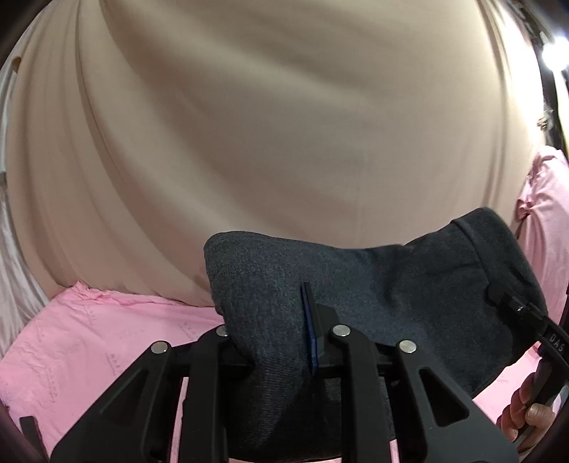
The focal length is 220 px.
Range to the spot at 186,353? Roughly 7.1 cm from the viewpoint.
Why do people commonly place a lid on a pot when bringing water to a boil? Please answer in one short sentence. A lid retains heat, so the water boils sooner.
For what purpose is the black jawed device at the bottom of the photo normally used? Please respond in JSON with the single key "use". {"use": "gripping and holding objects"}
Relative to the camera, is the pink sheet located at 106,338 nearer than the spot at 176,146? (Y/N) N
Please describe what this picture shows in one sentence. A black gripper holds up a piece of dark grey fabric above a pink cloth-covered surface, with a large beige cloth hanging behind it and a hand visible at the lower right.
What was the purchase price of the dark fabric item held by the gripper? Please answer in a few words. The photo cannot show that.
